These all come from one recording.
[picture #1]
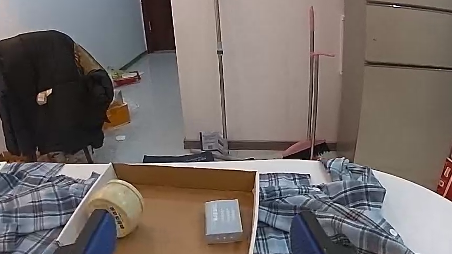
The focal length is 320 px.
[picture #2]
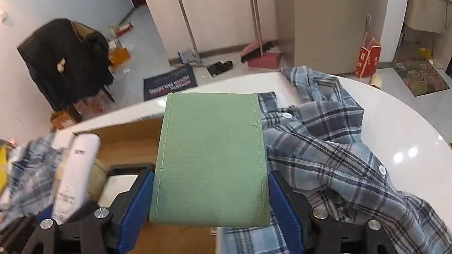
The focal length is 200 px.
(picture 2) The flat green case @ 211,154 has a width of 0.068 m.
